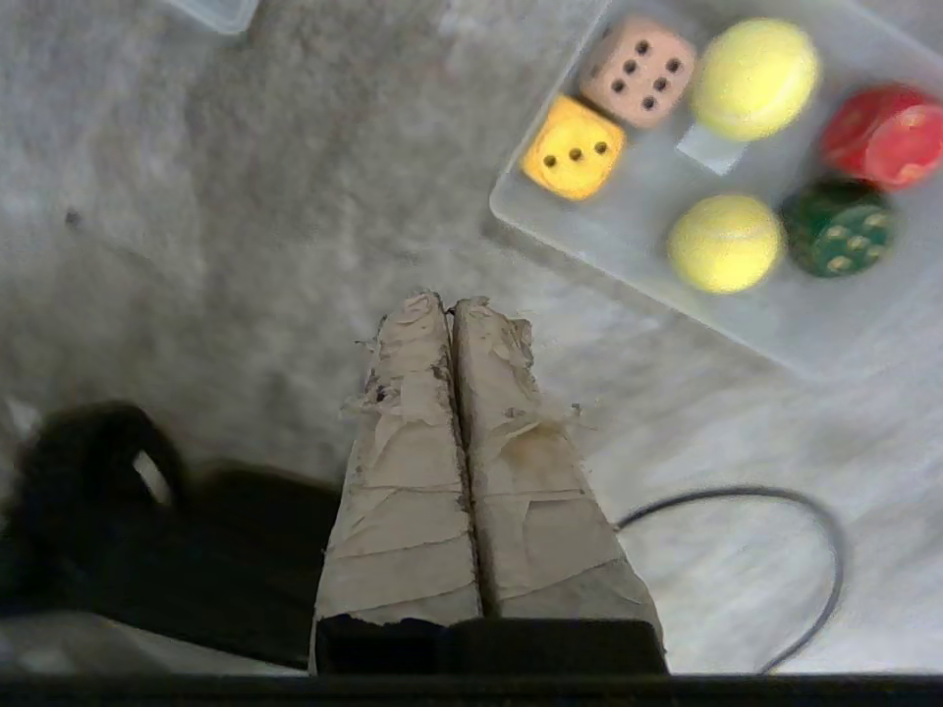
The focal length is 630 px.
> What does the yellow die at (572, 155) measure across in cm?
4.9 cm
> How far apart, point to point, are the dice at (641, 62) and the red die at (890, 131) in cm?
15.0 cm
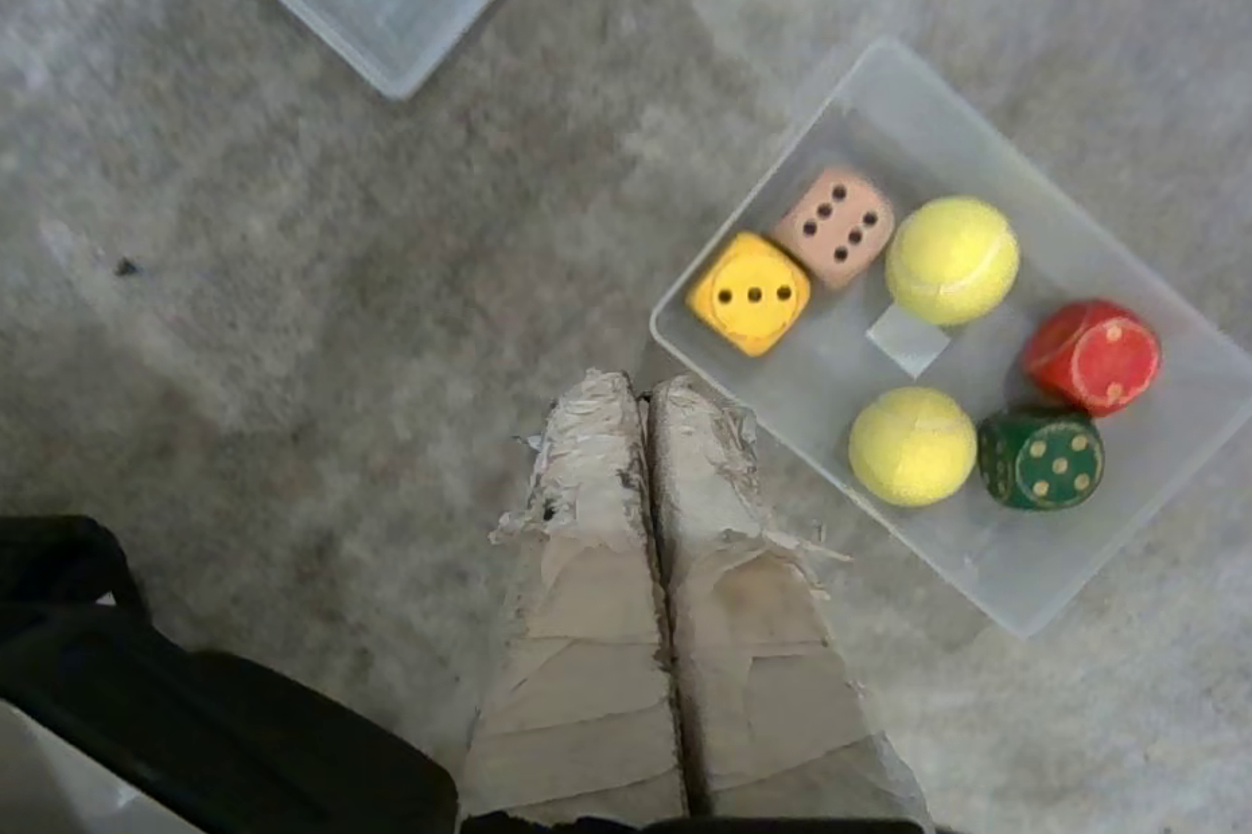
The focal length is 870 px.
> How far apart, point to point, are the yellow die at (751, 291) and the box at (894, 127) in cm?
10.2 cm
